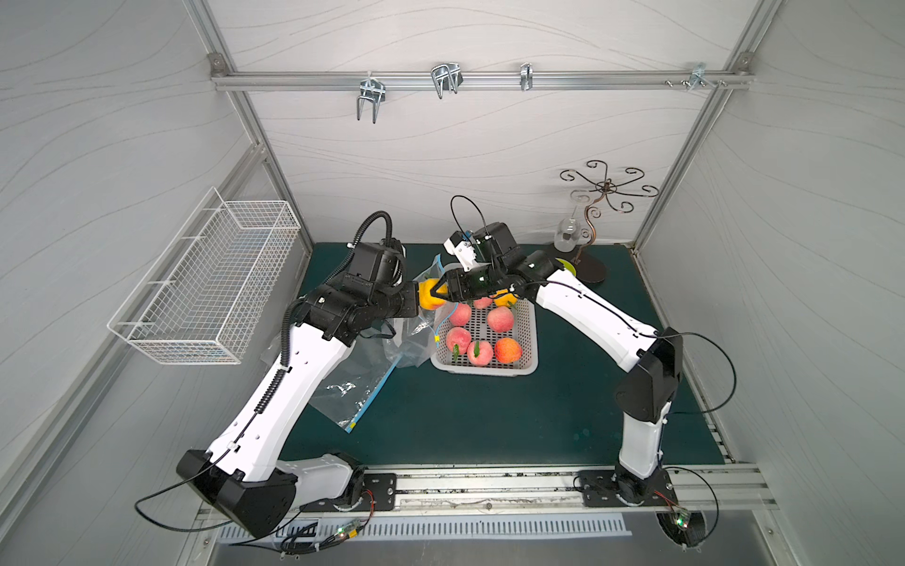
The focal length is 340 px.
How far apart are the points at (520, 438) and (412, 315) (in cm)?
43.9
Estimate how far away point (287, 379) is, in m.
0.42
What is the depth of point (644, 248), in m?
1.25
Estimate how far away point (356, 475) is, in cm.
66.1
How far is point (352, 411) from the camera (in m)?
0.85
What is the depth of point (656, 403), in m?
0.49
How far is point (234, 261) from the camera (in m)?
0.77
